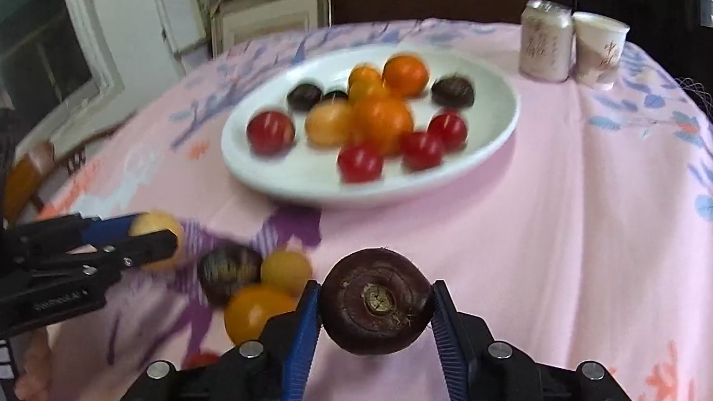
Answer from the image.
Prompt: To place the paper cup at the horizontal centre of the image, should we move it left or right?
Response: left

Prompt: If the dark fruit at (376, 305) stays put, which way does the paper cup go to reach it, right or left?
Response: left

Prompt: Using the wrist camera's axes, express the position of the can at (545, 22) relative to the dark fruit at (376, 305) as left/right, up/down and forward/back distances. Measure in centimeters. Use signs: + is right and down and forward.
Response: (18.2, -23.4, 16.5)

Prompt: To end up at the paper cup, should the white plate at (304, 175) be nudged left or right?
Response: right

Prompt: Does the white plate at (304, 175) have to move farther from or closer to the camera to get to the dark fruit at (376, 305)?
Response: closer

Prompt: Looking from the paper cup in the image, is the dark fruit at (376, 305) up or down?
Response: down

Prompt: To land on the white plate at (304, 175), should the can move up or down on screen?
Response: down

